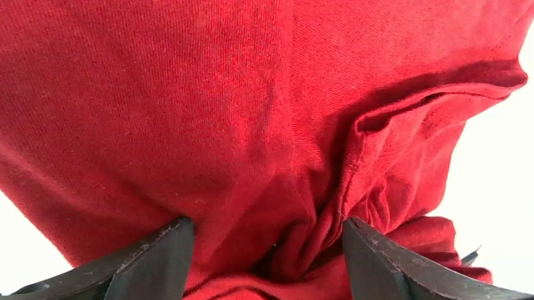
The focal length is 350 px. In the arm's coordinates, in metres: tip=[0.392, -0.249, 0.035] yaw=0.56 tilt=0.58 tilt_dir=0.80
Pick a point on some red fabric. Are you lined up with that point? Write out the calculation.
Red fabric: pixel (266, 101)
Spot straight below the gripper: (260, 210)
Offset right in the picture ≈ 0.007 m
Offset up in the picture ≈ 0.050 m
Picture right, in the arm's axes = (cos(yaw), sin(yaw)) = (cos(0.56), sin(0.56)) = (0.847, 0.531)
Picture up, in the arm's axes = (-sin(yaw), cos(yaw)) = (-0.531, 0.847)
Move = offset right × picture right + offset up × picture up = 0.007 × (0.847, 0.531) + 0.050 × (-0.531, 0.847) = (-0.021, 0.046) m
Goal = tip + move = (0.392, -0.249) + (-0.021, 0.046) = (0.371, -0.203) m
Length of the move = √((-0.021)² + 0.046²) = 0.051 m
Lined up (within 0.02 m)? 0.051 ≥ 0.02, so no
